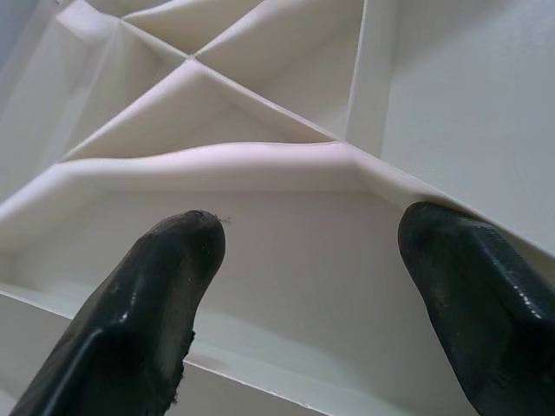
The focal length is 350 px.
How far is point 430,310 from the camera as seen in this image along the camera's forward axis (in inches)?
3.29

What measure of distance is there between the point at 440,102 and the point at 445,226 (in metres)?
0.07

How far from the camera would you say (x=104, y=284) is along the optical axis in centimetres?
6.3

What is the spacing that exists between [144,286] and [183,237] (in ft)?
0.06

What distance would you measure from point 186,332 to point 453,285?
2.28 inches

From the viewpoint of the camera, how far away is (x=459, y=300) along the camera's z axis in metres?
0.07

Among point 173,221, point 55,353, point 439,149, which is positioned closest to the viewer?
point 55,353

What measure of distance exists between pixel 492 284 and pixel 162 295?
0.06 meters

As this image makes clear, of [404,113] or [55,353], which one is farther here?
[404,113]

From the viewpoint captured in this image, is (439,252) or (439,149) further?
(439,149)

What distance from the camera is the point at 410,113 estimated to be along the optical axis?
5.09 inches

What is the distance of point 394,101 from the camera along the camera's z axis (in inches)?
5.31

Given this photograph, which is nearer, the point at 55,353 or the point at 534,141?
the point at 55,353

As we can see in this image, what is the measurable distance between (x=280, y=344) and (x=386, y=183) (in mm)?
64

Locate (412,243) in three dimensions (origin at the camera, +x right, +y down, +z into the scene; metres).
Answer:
(0.033, 0.009, 0.090)

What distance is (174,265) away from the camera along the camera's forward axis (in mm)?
68

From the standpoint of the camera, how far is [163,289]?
62mm

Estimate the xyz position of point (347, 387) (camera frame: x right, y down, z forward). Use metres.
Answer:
(0.019, 0.051, 0.101)

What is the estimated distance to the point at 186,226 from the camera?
82 mm

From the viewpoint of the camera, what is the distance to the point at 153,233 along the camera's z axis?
0.259 ft

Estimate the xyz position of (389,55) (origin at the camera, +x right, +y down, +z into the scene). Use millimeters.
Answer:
(45, -63, 144)

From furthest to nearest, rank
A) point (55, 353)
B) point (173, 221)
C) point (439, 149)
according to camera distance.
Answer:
point (439, 149) > point (173, 221) > point (55, 353)
